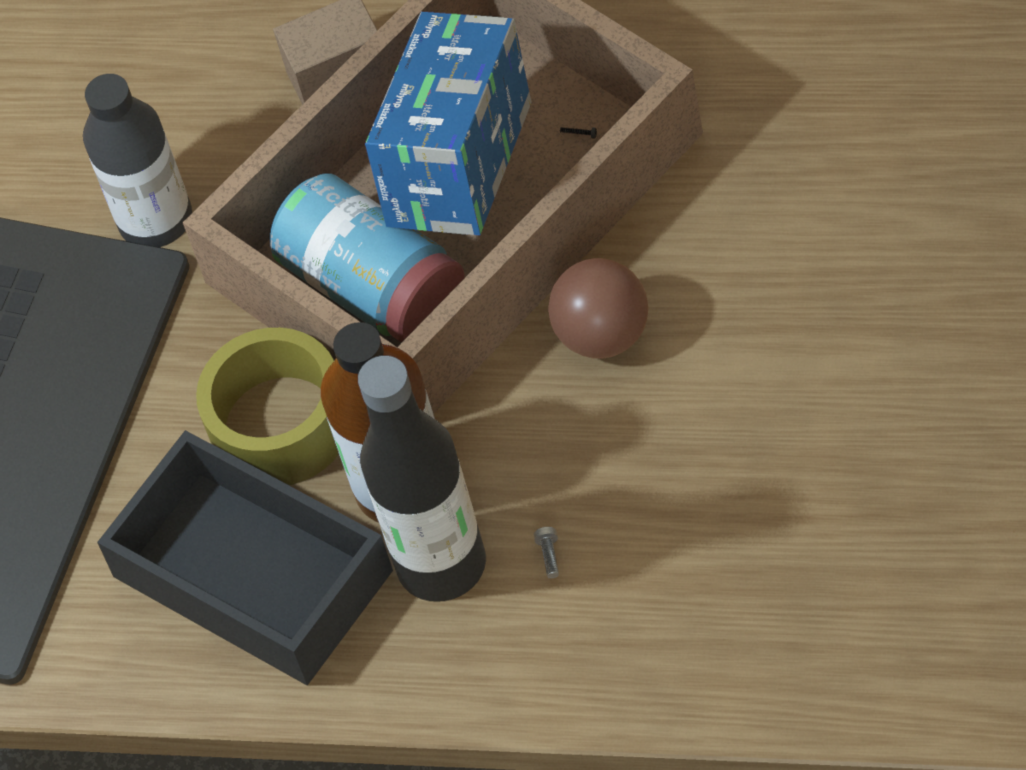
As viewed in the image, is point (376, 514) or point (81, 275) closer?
point (376, 514)

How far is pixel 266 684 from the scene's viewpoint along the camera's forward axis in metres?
2.510

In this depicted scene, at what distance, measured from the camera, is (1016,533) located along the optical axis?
2492mm

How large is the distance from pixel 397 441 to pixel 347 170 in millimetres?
384

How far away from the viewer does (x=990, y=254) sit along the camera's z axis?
260.6 centimetres

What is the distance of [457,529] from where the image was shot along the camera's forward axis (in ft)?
8.083

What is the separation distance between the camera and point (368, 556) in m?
2.498

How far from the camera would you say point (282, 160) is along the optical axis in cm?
264.9

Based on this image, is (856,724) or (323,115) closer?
(856,724)

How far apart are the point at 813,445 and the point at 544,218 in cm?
23.5

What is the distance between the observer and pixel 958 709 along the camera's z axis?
2432 millimetres

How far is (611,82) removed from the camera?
2.700 m

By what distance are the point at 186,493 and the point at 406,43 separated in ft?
1.171

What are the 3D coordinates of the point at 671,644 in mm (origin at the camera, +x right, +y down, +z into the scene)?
(102, 166, 2484)

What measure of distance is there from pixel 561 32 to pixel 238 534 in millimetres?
426

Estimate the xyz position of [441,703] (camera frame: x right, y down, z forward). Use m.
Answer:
(-0.046, 0.204, 2.485)
